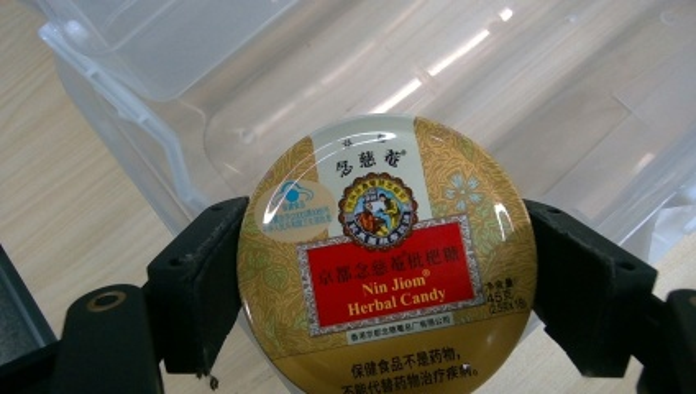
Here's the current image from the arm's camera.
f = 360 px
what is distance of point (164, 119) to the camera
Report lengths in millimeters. 234 mm.
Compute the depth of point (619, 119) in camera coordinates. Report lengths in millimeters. Around 216 mm.
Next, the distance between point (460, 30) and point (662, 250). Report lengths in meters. ~0.178 m
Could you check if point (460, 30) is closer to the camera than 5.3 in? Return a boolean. false
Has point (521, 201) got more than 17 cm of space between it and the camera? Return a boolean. false
